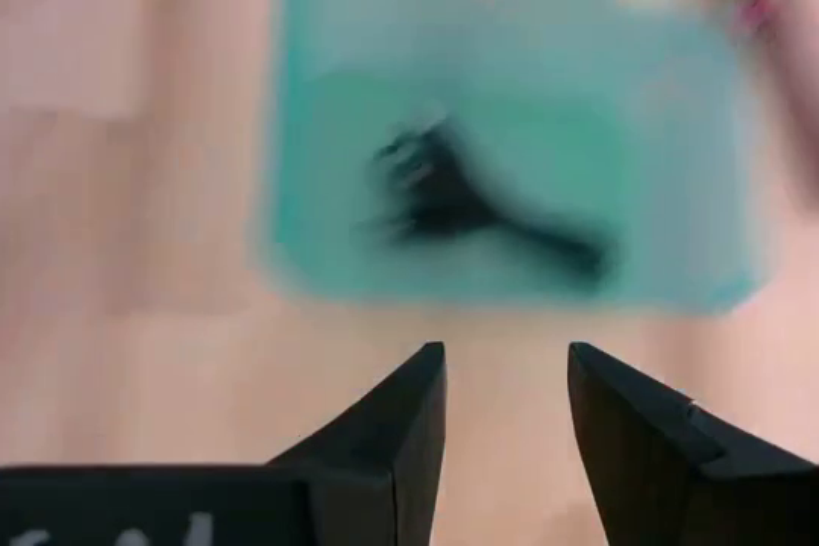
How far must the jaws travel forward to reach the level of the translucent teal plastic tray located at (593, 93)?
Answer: 17.2 centimetres
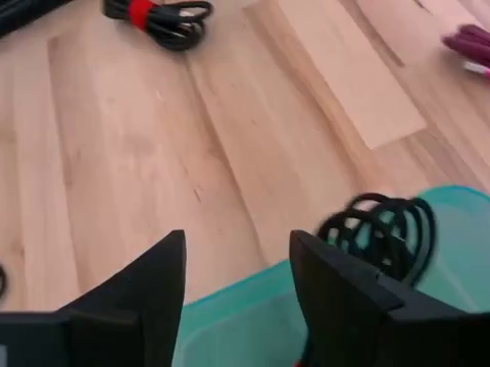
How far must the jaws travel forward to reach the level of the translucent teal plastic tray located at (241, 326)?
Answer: 6.5 centimetres
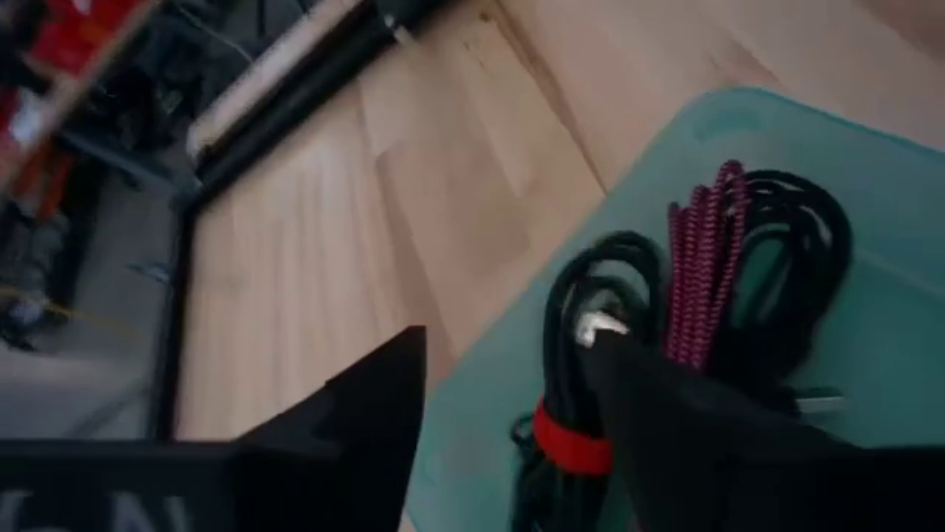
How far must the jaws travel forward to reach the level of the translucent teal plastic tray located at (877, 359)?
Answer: 4.7 centimetres
